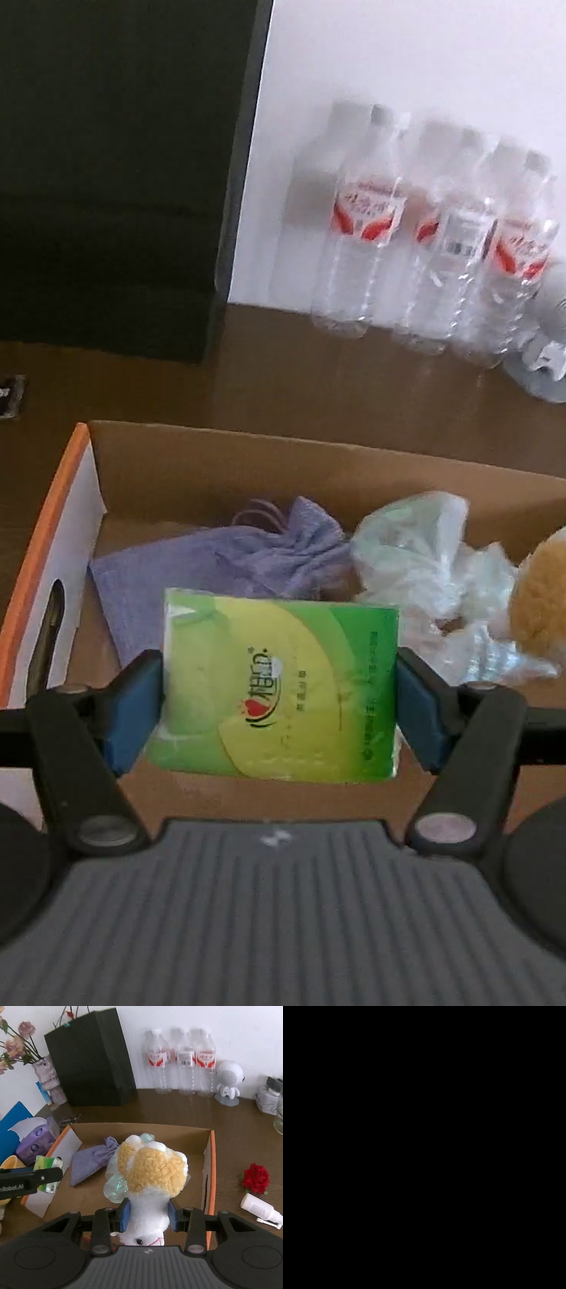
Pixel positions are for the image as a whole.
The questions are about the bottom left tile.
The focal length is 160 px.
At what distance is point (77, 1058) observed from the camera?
42.7 cm

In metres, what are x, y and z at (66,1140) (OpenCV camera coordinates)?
(-0.181, -0.020, 0.364)

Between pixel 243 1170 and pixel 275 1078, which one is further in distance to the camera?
pixel 275 1078

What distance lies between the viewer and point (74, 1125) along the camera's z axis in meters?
0.37

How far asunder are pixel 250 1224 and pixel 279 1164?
328 mm

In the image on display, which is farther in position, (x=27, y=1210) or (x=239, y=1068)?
(x=239, y=1068)

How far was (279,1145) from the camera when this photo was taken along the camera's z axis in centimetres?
30.1

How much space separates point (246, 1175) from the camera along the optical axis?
25.1 cm

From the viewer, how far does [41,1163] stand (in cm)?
20.2

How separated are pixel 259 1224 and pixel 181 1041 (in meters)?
0.49

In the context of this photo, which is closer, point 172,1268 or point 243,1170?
point 172,1268

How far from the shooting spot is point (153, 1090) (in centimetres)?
56.0

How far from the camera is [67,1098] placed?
0.58 meters

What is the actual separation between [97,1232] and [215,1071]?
1.635 feet

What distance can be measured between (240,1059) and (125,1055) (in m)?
0.37

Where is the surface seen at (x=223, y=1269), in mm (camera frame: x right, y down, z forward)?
(27, 40, 37)

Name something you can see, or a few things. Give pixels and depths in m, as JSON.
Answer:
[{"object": "purple pouch", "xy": [92, 1160], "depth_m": 0.327}, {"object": "plush toy", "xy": [153, 1171], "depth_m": 0.124}]

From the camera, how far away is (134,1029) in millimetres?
422
